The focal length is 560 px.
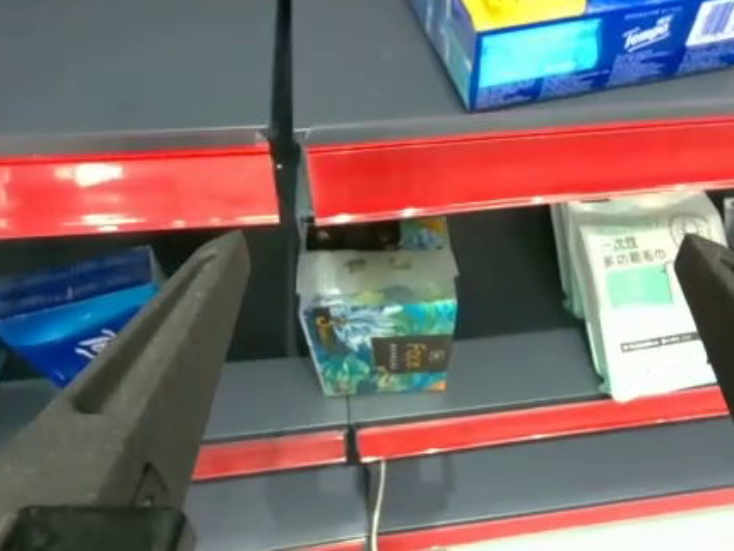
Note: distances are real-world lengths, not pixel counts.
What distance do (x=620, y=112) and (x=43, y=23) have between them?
12.27 inches

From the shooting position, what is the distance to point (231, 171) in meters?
0.271

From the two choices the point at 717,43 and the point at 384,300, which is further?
the point at 384,300

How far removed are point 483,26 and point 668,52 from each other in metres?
0.105

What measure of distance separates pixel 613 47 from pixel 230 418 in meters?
0.548

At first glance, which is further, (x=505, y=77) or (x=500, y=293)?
(x=500, y=293)

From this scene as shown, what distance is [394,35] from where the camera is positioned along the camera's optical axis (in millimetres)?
307

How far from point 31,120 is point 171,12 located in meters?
0.102

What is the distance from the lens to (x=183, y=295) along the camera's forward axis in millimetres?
103

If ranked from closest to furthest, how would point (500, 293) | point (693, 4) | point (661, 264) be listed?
1. point (693, 4)
2. point (661, 264)
3. point (500, 293)

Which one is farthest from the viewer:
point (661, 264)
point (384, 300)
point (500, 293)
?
point (500, 293)

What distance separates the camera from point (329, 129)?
0.874 ft

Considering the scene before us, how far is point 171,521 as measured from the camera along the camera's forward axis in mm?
65

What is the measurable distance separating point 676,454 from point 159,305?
3.513 feet

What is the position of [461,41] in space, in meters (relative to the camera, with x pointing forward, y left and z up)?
(0.252, -0.043, 0.106)

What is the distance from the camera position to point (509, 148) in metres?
0.267

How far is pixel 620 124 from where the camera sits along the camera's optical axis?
266 millimetres

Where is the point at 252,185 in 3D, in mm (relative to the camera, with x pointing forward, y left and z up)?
(274, 54, 43)

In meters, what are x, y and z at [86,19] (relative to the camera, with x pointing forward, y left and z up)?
(0.325, 0.154, 0.142)

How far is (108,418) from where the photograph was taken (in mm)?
79

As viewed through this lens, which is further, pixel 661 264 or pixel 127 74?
pixel 661 264

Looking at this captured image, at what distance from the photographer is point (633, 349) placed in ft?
2.019

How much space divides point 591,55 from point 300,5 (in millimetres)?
170
